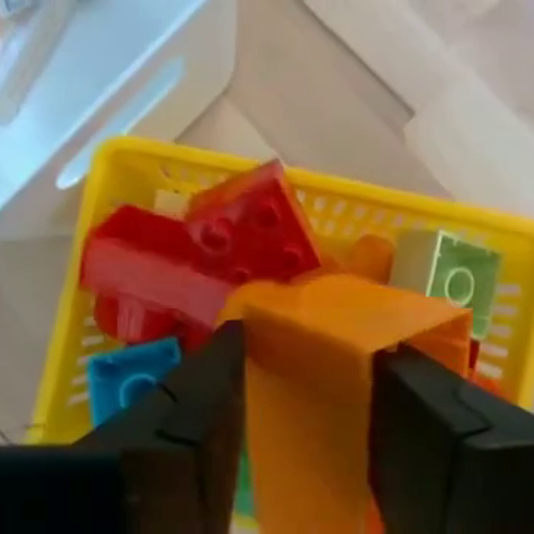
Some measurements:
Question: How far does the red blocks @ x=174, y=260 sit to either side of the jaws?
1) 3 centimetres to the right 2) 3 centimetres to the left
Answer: 2)

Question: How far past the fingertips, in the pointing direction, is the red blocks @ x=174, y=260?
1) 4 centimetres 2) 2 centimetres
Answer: 1)

